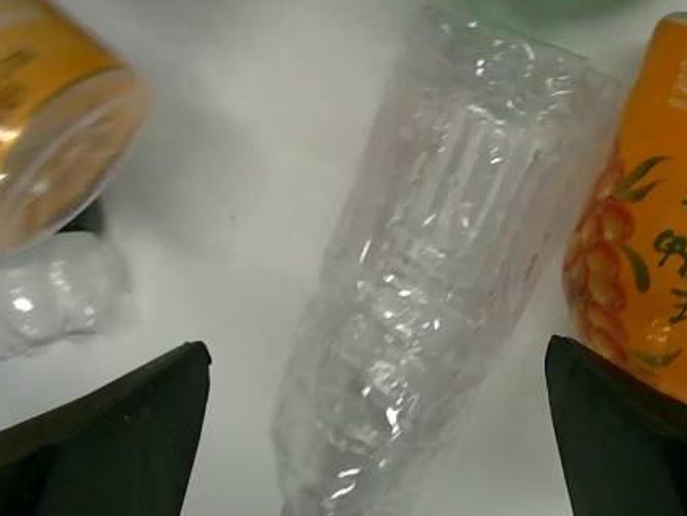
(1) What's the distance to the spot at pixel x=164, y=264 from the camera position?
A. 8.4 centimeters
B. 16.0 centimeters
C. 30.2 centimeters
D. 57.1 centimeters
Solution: C.
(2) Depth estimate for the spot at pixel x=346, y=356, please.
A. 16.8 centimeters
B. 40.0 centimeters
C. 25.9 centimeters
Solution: C.
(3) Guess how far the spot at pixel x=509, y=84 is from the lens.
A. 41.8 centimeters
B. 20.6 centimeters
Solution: B.
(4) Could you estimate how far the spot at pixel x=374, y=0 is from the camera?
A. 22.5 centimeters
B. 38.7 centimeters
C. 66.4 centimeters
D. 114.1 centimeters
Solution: A.
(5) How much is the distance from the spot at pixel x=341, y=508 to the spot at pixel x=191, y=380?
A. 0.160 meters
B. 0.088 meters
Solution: A.
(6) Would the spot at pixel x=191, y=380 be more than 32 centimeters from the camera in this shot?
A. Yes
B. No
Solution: B.
